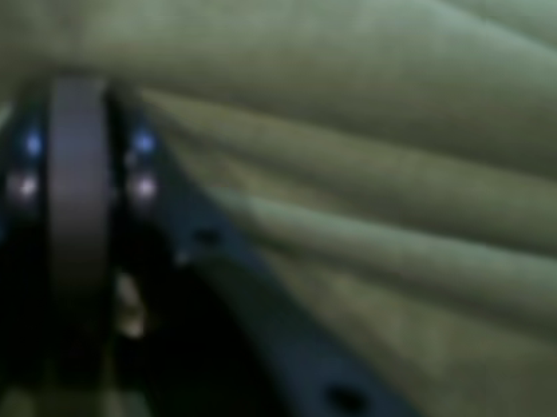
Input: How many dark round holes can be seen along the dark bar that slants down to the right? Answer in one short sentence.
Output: Two dark holes can be seen along the bar.
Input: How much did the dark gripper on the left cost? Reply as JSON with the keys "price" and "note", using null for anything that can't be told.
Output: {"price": null, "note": "The photo doesn't show what the gripper cost."}
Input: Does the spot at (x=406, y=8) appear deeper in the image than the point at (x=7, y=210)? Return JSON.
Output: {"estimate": true}
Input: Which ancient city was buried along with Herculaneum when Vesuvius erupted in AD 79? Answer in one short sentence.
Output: Pompeii was buried in that eruption.
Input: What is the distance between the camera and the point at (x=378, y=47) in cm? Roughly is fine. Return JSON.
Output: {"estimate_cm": 12}
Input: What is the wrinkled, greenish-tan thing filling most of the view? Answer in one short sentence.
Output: It looks like a piece of fabric with folds in it.
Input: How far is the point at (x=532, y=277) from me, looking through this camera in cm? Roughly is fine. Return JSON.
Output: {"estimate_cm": 12}
